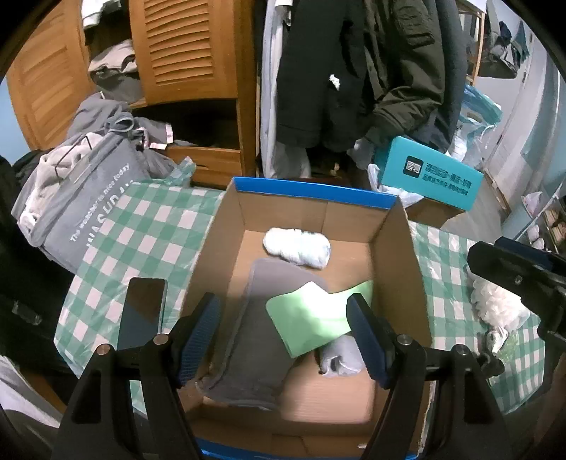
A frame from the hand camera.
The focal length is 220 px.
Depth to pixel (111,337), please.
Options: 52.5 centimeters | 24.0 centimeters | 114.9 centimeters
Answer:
24.0 centimeters
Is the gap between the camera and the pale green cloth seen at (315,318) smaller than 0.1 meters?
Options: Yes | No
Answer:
No
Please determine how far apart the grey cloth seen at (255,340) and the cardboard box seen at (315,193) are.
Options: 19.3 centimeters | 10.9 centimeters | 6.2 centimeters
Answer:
19.3 centimeters
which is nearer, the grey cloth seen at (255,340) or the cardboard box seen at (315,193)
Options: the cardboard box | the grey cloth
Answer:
the grey cloth
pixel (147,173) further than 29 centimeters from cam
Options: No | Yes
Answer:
Yes
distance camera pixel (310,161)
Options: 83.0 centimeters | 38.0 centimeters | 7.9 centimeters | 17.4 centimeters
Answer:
83.0 centimeters
